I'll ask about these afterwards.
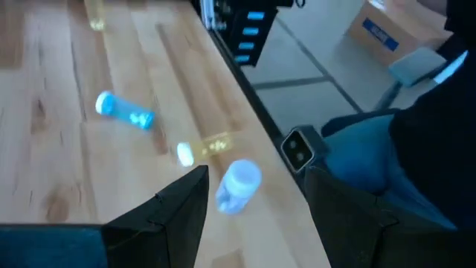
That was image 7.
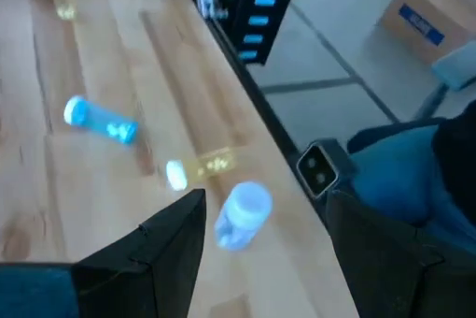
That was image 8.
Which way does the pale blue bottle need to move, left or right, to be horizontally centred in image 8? right
